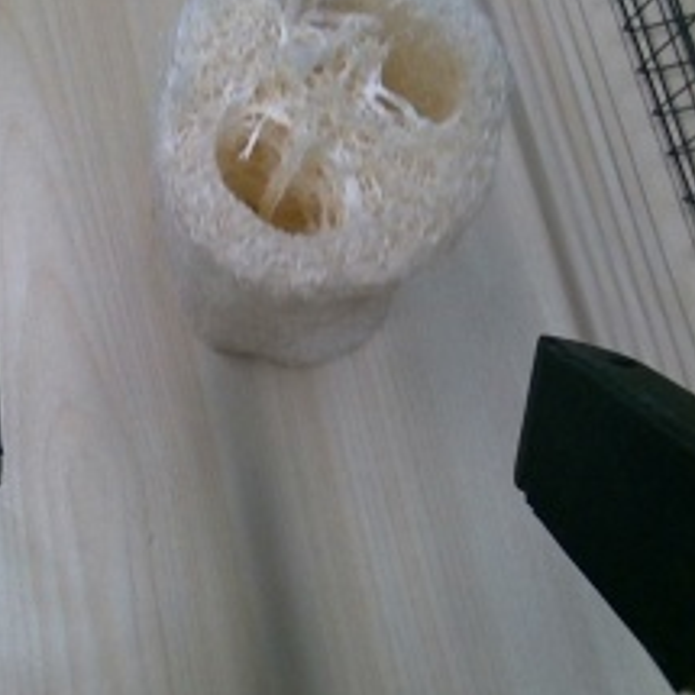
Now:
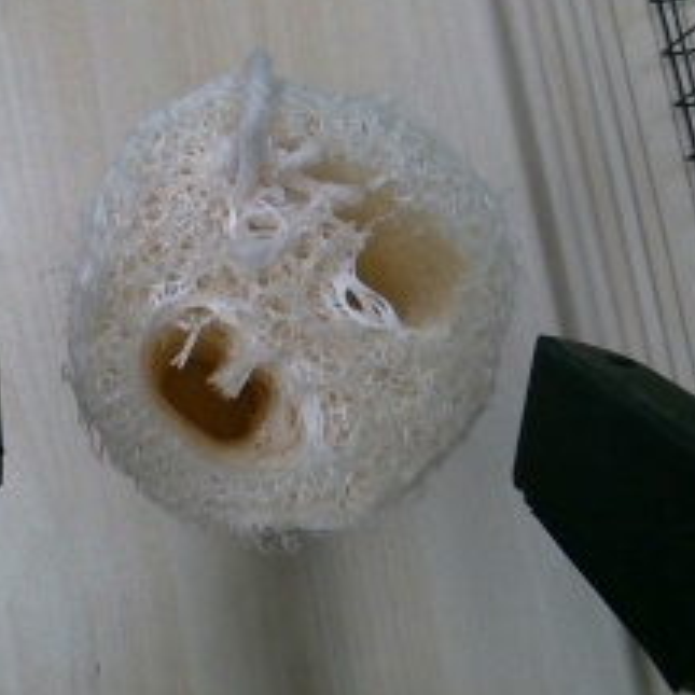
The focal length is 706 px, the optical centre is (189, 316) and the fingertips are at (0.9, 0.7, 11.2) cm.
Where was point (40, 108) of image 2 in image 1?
[83, 55]
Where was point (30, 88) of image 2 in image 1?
[73, 39]
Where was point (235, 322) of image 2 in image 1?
[288, 121]
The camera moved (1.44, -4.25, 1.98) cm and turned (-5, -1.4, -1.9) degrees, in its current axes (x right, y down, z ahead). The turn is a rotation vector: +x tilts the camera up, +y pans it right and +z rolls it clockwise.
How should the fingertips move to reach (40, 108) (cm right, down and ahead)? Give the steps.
In image 1: (83, 55)
Lens distortion: small
Corrected for the turn = (83, 55) rotated by (5, 1.4, 1.9) degrees = (107, -20)
Parallax in y = -20 − 108 = -128 px
Pixels from centre = -20 − 316 = -336 px
Depth = (focal length × move down − pixels from centre × move ahead) / parallax = (706 × (-4.25) − (-336) × 1.98) / (-128) = (-3000.5 − (-665.28)) / (-128) = -2335.22 / (-128) = 18.2 cm
Right of the camera = (x − centre x) × depth / focal length = (40 − 189) × 18.2 / 706 = -3.8 cm
Down from the camera = (y − centre y) × depth / focal length = (108 − 316) × 18.2 / 706 = -5.4 cm
Offset = (right, down, depth) − fingertips = (-3.8, -5.4, 18.2) − (0.9, 0.7, 11.2) = (-4.7, -6.1, 7.0) cm
Would closing now pinch that exact spot? no
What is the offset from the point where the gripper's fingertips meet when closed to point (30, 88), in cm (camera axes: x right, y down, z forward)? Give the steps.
In image 1: (73, 39)
Lens distortion: small
Corrected for the turn = (73, 39) rotated by (5, 1.4, 1.9) degrees = (97, -37)
Parallax in y = -37 − 88 = -125 px
Pixels from centre = -37 − 316 = -353 px
Depth = (focal length × move down − pixels from centre × move ahead) / parallax = (706 × (-4.25) − (-353) × 1.98) / (-125) = (-3000.5 − (-698.94)) / (-125) = -2301.56 / (-125) = 18.4 cm
Right of the camera = (x − centre x) × depth / focal length = (30 − 189) × 18.4 / 706 = -4.1 cm
Down from the camera = (y − centre y) × depth / focal length = (88 − 316) × 18.4 / 706 = -5.9 cm
Offset = (right, down, depth) − fingertips = (-4.1, -5.9, 18.4) − (0.9, 0.7, 11.2) = (-5.0, -6.6, 7.2) cm
Would closing now pinch that exact spot? no
